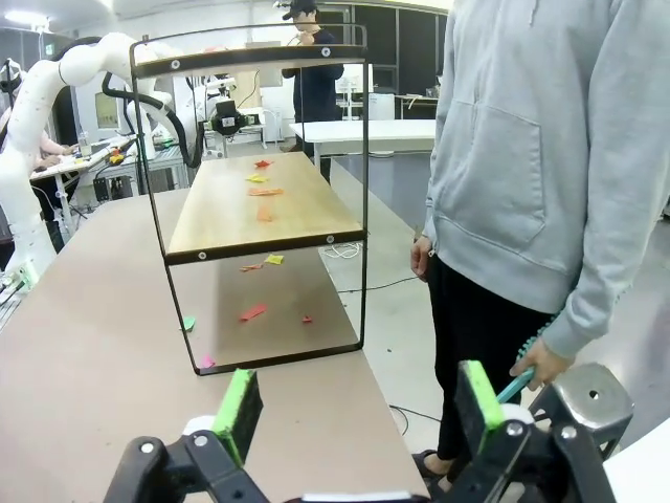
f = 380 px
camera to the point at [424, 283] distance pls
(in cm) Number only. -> 220.2
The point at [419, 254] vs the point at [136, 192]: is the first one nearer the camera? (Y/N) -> Y.
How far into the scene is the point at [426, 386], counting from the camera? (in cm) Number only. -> 150.2
